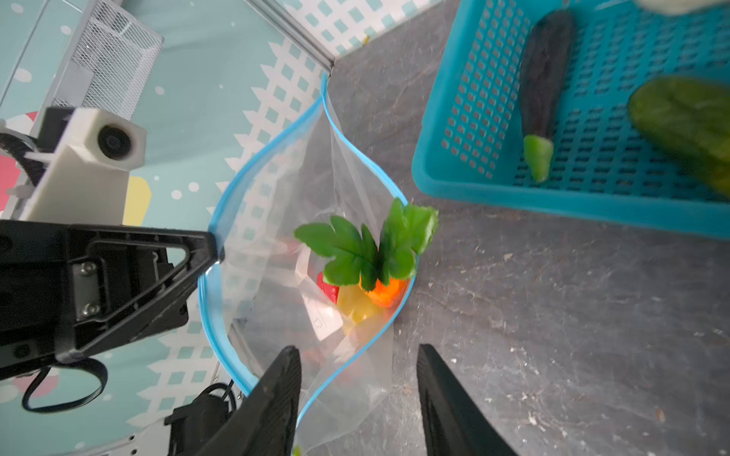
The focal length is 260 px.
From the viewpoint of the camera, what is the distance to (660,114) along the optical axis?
0.554ft

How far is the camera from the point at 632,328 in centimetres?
18.2

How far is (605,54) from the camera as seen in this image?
0.238 meters

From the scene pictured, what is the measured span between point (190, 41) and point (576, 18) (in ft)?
2.230

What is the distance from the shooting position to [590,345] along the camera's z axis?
0.194 metres

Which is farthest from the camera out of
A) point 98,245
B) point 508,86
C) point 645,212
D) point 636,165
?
point 508,86

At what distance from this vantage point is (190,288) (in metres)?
0.150

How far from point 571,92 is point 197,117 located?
671 mm

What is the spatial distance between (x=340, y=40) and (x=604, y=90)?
0.610 meters

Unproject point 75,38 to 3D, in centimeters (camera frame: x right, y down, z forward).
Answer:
(-38.8, -23.0, 34.9)

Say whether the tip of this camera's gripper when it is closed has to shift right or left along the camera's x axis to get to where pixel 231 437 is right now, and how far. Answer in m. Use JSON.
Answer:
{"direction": "left", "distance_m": 0.028}

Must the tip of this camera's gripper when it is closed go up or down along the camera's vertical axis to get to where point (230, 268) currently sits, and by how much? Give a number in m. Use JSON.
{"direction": "up", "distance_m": 0.022}

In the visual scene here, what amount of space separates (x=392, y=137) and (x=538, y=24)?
0.221 metres

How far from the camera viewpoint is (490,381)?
0.233 metres

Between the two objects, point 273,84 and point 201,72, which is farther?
point 273,84

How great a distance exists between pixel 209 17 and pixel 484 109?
2.102 feet

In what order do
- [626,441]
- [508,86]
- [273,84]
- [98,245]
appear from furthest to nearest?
[273,84]
[508,86]
[626,441]
[98,245]

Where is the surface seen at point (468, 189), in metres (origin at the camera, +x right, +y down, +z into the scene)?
(0.080, -0.020, 0.186)

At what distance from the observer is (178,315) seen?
0.172 m

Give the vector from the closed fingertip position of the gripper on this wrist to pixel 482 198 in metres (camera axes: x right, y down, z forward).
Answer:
(0.087, -0.063, 0.084)

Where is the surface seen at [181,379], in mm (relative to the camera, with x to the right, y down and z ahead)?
(-439, 378, 634)

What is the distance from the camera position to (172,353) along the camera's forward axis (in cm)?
61.3

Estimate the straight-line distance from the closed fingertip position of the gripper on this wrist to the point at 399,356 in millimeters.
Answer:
241

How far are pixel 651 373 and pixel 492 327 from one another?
10.0 cm

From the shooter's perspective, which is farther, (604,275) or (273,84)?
(273,84)

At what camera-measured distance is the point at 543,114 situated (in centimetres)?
23.4

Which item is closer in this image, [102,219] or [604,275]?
[102,219]
